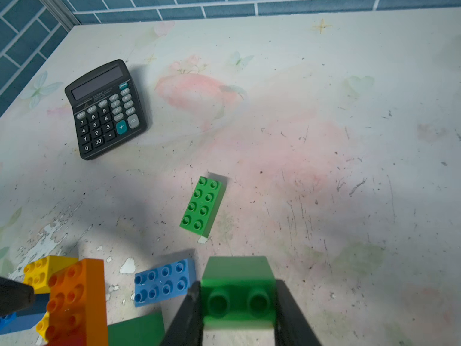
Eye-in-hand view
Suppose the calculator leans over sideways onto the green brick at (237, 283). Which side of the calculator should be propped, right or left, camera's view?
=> Right.
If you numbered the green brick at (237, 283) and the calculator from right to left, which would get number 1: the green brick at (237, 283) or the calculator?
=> The green brick.
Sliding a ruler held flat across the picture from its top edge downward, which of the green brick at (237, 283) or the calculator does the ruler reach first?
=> The calculator.
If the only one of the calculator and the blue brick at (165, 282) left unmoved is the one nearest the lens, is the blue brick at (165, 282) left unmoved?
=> Yes.
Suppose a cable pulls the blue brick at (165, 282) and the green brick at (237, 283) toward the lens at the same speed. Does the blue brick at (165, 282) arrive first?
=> No.
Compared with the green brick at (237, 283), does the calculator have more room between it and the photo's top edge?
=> No.
